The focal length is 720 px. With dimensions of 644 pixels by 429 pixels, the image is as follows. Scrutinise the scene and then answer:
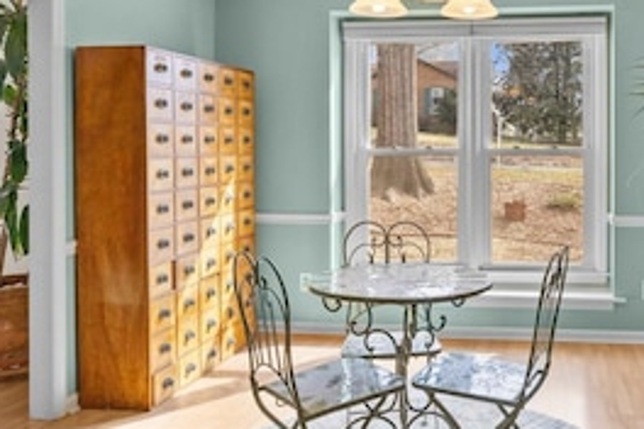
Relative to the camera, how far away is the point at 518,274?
488 centimetres

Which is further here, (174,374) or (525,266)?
(525,266)

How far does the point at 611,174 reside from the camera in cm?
447

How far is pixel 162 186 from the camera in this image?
13.1ft

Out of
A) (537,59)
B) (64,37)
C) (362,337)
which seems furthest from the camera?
(537,59)

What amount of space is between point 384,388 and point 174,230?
1939 mm

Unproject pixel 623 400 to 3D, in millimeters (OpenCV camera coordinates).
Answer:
(1531, 958, 3520)

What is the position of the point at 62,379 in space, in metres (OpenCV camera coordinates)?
(-1.19, 0.77, 3.94)

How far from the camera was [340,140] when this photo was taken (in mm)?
5178

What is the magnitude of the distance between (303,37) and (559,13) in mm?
1752

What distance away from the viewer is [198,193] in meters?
4.38

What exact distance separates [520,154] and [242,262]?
199 cm

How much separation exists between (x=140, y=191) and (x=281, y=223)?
4.88 ft

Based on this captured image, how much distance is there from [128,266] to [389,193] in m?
1.92

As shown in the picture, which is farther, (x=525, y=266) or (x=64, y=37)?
(x=525, y=266)

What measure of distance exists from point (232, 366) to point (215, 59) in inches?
82.3

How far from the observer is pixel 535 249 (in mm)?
4873

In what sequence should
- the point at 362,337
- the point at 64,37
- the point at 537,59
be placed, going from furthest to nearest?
the point at 537,59 > the point at 64,37 > the point at 362,337

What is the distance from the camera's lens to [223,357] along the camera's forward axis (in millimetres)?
4734

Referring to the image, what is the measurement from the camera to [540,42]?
4665 mm

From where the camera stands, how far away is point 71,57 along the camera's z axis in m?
3.91

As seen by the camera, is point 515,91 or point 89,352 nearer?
point 89,352

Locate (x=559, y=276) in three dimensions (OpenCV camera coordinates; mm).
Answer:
(847, 225, 2485)
